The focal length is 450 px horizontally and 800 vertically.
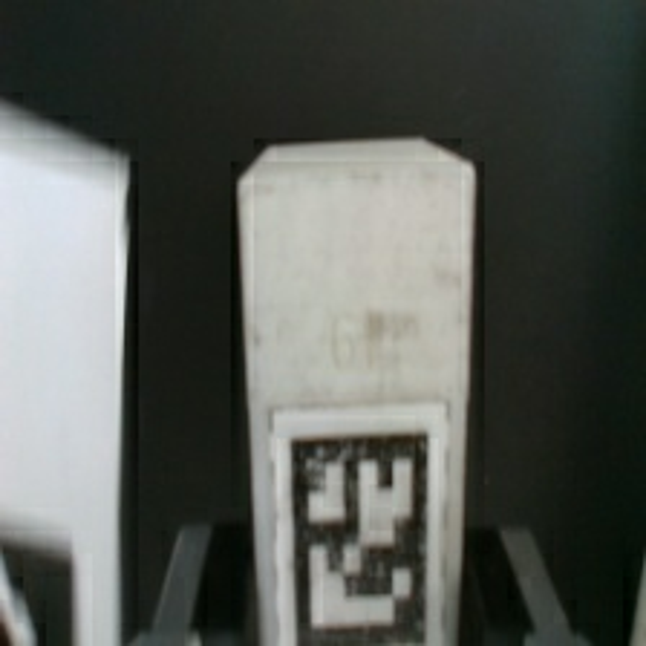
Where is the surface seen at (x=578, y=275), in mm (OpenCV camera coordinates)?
(56, -5, 101)

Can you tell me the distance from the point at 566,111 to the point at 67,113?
110 mm

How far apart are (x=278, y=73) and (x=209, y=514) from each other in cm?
6.2

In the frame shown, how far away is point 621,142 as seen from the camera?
9.8cm

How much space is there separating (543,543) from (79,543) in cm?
11.5

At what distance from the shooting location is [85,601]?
0.12 meters

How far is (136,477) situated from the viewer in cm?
11.3

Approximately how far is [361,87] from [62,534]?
9.7 cm

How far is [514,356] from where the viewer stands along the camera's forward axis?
10.4cm

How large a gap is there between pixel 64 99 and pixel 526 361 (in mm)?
110

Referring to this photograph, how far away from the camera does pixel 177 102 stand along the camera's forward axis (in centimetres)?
10.1

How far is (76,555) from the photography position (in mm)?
117

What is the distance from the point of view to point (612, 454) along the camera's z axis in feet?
0.35

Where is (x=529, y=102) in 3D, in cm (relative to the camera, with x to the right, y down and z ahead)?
(4.3, -2.6, 9.8)

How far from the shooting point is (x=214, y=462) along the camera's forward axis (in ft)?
0.37

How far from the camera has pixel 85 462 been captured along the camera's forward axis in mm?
114

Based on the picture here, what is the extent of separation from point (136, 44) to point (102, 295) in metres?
0.03

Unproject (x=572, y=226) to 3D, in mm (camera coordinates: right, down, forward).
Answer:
(54, -11, 100)
